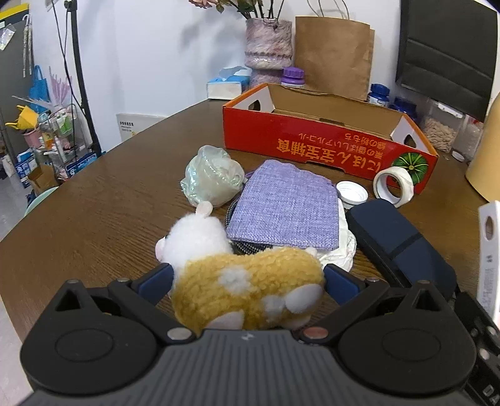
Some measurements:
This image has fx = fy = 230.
Tapping the tape roll on its right side as the camera sees it: will that move the tape roll away from the plush toy? Answer: no
If you ran np.fliplr on the photo, which side would the tape roll appear on, right or left? Answer: left
If you read the image row by row starting at the top edge, which of the plush toy or the tape roll comes up first? Answer: the tape roll
